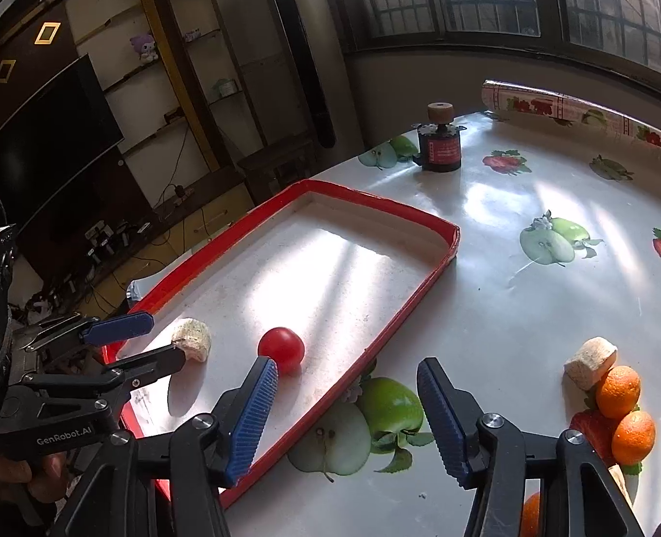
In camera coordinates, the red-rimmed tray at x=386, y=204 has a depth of 28.8 cm.
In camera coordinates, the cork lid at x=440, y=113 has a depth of 31.9 cm.
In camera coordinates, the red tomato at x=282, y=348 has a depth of 19.2 cm.
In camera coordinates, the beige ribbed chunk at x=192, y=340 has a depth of 20.7 cm.
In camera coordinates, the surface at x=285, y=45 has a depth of 150.7 cm.
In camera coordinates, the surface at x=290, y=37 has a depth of 142.4 cm.
